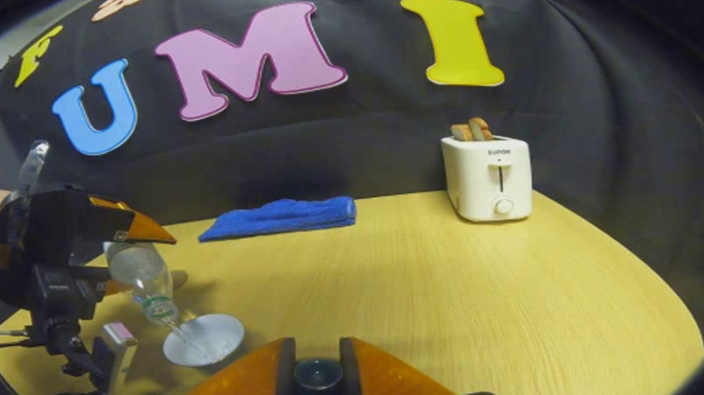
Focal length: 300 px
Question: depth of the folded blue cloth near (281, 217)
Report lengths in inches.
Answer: 26.7 inches or so.

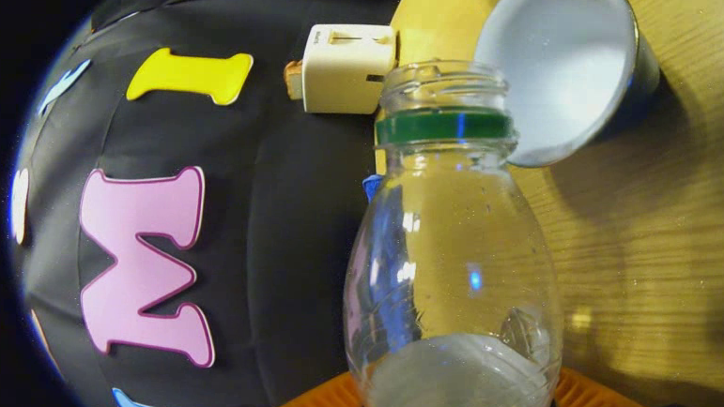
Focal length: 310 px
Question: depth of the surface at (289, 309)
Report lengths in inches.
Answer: 18.3 inches or so.

